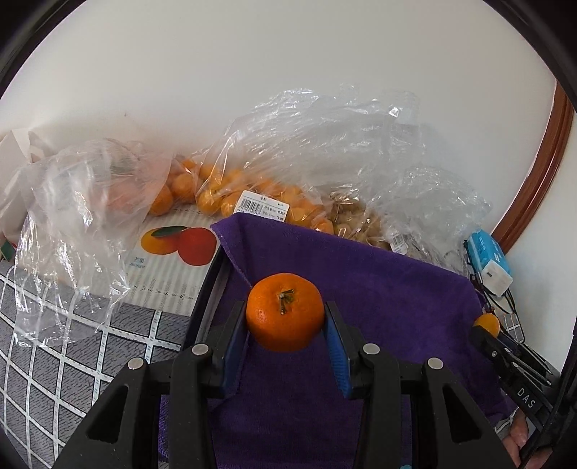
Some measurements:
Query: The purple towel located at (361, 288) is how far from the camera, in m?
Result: 0.222
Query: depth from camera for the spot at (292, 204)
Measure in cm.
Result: 24.2
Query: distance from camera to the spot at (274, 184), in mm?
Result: 250
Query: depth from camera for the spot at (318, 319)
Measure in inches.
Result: 4.1
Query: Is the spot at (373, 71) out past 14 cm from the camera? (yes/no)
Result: Yes.
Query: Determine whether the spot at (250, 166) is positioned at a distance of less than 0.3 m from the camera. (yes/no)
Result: Yes.
